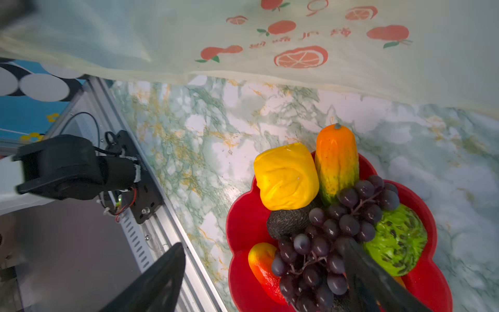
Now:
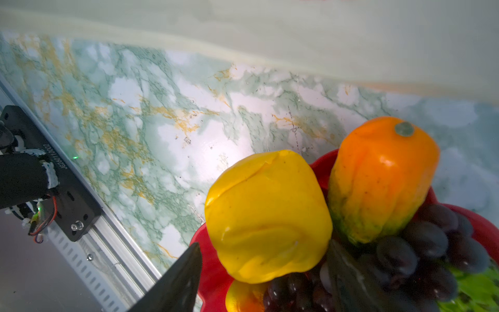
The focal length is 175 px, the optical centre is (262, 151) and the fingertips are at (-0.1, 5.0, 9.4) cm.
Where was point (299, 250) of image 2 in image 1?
[300, 184]
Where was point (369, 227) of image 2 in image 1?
[331, 179]
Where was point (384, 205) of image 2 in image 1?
[334, 162]
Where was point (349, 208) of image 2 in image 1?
[322, 171]
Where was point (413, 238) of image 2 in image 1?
[357, 187]
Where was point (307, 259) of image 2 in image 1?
[304, 193]
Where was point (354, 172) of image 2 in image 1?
[321, 149]
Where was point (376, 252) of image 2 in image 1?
[338, 196]
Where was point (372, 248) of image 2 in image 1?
[336, 196]
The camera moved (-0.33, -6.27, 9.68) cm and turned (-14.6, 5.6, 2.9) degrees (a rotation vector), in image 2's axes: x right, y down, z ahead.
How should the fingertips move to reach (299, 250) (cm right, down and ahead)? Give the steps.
Match in image 1: (300, 184)
Lens distortion: small
Without the rotation = (300, 184) rotated by (14.6, -5.6, -2.9) degrees = (282, 137)
Parallax in y = 137 - 250 = -113 px
Pixels from centre = 137 - 151 = -14 px
Depth = (focal length · move down - pixels from centre · move ahead) / parallax = (175 · (-6.27) - (-14) · 9.68) / (-113) = (-1097.25 - (-135.52)) / (-113) = -961.73 / (-113) = 8.5 cm
Right of the camera ≈ 1.8 cm
Down from the camera ≈ 4.5 cm
Offset = (right, down, depth) - fingertips = (1.8, 4.5, 8.5) - (-0.1, 5.0, 9.4) = (1.9, -0.5, -0.9) cm
Would closing now pinch that exact spot? yes
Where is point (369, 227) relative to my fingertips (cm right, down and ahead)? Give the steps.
Match in image 1: (331, 179)
Lens distortion: small
Without the rotation = (331, 179) rotated by (14.6, -5.6, -2.9) degrees = (312, 131)
Parallax in y = 131 - 227 = -96 px
Pixels from centre = 131 - 151 = -20 px
Depth = (focal length · move down - pixels from centre · move ahead) / parallax = (175 · (-6.27) - (-20) · 9.68) / (-96) = (-1097.25 - (-193.6)) / (-96) = -903.65 / (-96) = 9.4 cm
Right of the camera ≈ 5.7 cm
Down from the camera ≈ 3.8 cm
Offset = (right, down, depth) - fingertips = (5.7, 3.8, 9.4) - (-0.1, 5.0, 9.4) = (5.8, -1.2, 0.0) cm
Would closing now pinch that exact spot? no
